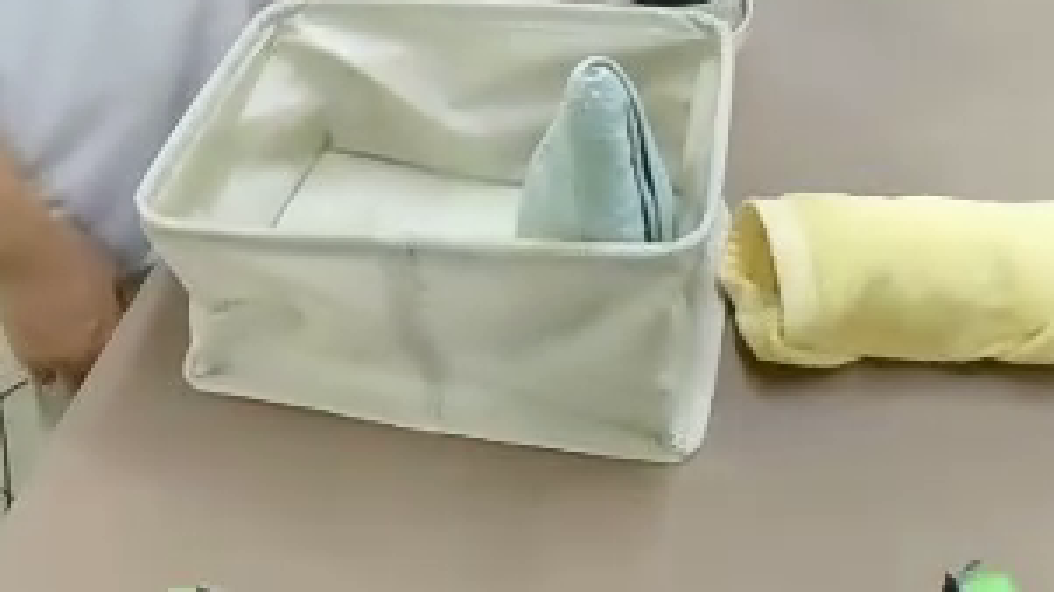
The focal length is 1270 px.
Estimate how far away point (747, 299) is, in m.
0.686
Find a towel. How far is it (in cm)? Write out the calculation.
Pixel: (835, 281)
Edges: (934, 201), (934, 362)
Span in the image = 362 − 201 = 161 px
Physical span ≈ 8.8 cm
Distance = focal length × physical span ÷ span in the image = 1270 × 8.8 ÷ 161 = 69.4 cm
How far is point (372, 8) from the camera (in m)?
0.733
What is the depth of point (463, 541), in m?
0.597
